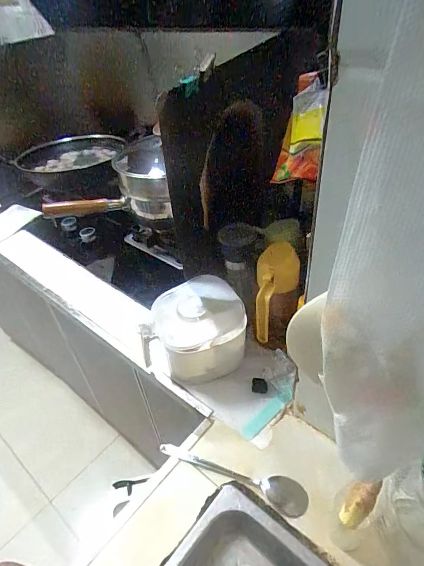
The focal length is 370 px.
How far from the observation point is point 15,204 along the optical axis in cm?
110.2

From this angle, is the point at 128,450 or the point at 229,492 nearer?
the point at 229,492

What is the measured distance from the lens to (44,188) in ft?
3.437

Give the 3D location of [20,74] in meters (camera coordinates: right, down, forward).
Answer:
(-0.761, -0.830, 1.453)

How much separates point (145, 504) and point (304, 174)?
0.485 meters

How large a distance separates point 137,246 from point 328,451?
65.6 cm

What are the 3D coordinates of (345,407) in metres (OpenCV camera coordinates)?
(0.093, 0.087, 0.255)

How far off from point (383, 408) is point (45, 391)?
5.652ft

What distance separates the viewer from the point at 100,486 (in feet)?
4.063

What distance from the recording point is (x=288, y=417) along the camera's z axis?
533 mm

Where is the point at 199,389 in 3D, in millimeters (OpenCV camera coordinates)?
(-21, 171, 591)

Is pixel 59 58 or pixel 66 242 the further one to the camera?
pixel 59 58

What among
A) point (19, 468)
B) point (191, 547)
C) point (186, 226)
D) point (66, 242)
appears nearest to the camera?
point (191, 547)

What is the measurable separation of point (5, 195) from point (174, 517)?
3.397 ft

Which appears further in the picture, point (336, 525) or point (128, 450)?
point (128, 450)

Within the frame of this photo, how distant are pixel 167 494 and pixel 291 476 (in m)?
0.161

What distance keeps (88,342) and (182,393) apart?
2.286 feet

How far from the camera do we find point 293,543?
40.9 centimetres

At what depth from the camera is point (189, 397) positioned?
57.2 cm

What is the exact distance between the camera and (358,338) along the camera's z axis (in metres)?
0.223

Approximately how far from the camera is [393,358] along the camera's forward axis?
0.213 metres

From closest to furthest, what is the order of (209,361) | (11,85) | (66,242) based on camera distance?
(209,361) < (66,242) < (11,85)

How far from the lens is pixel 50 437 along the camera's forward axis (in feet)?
4.790
